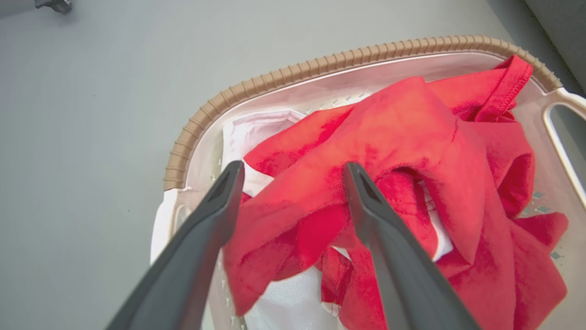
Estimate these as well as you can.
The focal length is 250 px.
Is the spot at pixel (29, 321) set back farther from the camera than the white sheet near (288, 307)?
[1] Yes
[2] No
Answer: 1
The spot at pixel (166, 216) vs the spot at pixel (18, 99): is the first one nearer the camera?
[1] Yes
[2] No
Answer: 1
Does the spot at pixel (143, 26) lie beyond 50 centimetres of the camera?
[1] Yes
[2] No
Answer: 2
Which is more close to camera, the spot at pixel (41, 61) or the spot at pixel (541, 208)?
[1] the spot at pixel (41, 61)
[2] the spot at pixel (541, 208)
Answer: 2
how far is it the spot at pixel (541, 208) to the white sheet near (288, 307)
[1] 12.7 centimetres
[2] 23.1 centimetres
Answer: 2
